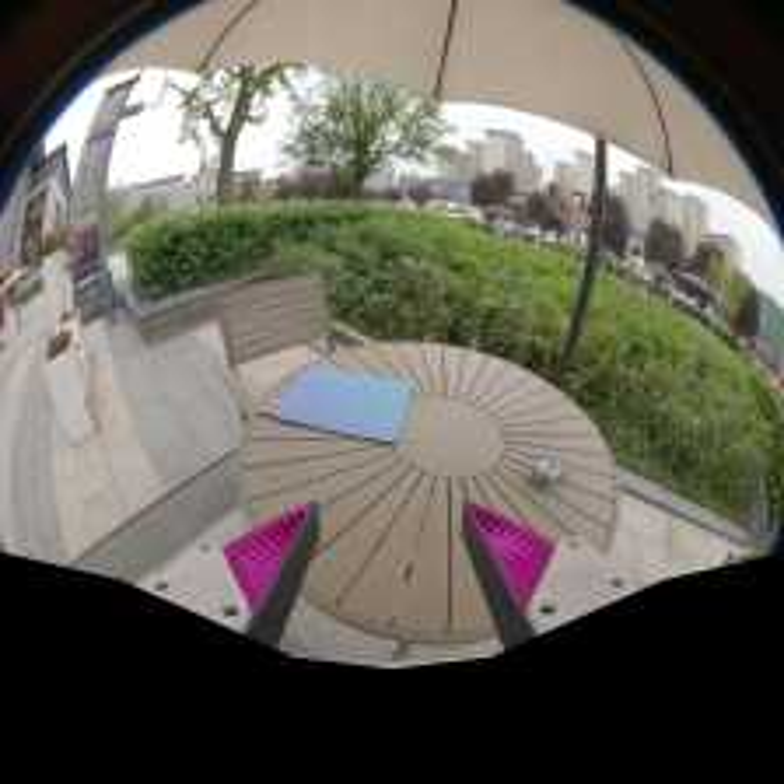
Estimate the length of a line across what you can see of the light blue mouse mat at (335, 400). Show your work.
True span: about 25.0 cm
Edges: (292, 392), (402, 414)
Span in the image = sqrt((402 - 292)^2 + (414 - 392)^2) = 112 px
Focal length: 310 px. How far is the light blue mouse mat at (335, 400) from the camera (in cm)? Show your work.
Depth = focal length * true span / span in the image = 310 * 25.0 / 112 = 69.2 cm
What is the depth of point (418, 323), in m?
2.265
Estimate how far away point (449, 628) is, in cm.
29.8
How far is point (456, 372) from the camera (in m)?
0.815
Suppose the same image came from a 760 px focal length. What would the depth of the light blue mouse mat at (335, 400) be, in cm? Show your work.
Depth = focal length * true span / span in the image = 760 * 25.0 / 112 = 169.6 cm
